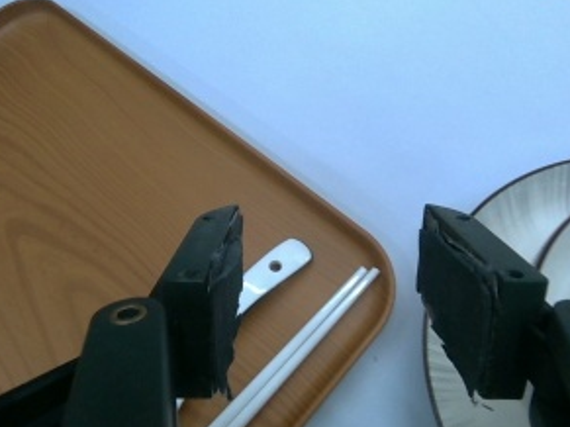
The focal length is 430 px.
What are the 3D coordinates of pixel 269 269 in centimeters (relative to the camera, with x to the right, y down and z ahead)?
(-0.7, 2.7, 20.6)

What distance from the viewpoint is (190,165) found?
25.4 cm

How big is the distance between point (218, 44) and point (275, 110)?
0.077 metres

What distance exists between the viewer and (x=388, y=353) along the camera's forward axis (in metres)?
0.194

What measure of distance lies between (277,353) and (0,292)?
0.158 m

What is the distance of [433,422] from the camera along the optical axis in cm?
17.9

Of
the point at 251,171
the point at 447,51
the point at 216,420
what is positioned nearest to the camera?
the point at 216,420

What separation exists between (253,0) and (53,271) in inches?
9.13

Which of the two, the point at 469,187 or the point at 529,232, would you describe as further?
the point at 469,187

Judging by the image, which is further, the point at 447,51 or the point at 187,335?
the point at 447,51

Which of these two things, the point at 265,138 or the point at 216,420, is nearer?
the point at 216,420

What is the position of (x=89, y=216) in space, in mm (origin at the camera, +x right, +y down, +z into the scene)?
(-113, 2, 249)

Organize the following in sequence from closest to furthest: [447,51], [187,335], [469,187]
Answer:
[187,335] < [469,187] < [447,51]

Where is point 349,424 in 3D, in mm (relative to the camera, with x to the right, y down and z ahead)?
(28, 92, 184)

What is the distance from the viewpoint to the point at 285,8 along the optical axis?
308 millimetres

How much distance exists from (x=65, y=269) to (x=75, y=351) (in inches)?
1.84

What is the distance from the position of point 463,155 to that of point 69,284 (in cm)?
22.6

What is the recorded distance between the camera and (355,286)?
20.3cm

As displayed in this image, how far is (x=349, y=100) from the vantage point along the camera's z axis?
26.2cm

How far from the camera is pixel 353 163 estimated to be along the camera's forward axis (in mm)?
242

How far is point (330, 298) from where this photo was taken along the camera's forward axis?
0.205 m

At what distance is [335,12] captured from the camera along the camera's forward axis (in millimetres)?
299

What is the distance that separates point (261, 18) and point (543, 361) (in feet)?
0.977
